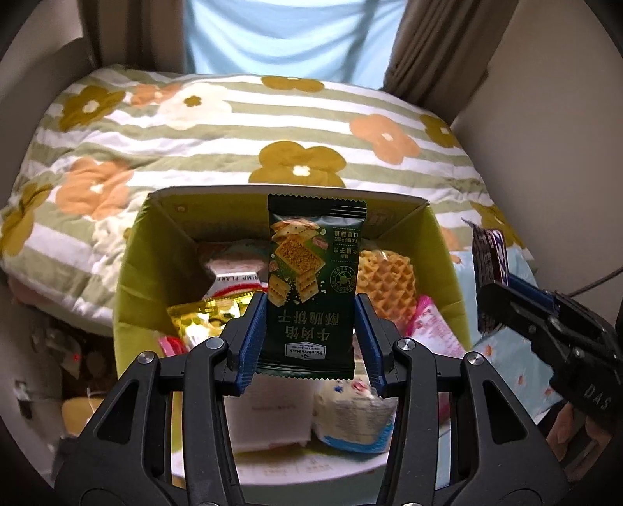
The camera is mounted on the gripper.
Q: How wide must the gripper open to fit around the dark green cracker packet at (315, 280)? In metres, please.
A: 0.041 metres
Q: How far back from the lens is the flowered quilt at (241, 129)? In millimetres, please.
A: 698 millimetres
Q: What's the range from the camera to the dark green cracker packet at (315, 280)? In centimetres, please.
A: 10.9 centimetres
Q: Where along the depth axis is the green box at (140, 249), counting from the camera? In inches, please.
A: 6.9 inches
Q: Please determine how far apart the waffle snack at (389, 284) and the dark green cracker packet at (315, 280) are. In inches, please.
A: 5.3 inches
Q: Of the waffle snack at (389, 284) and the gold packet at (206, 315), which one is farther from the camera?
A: the waffle snack
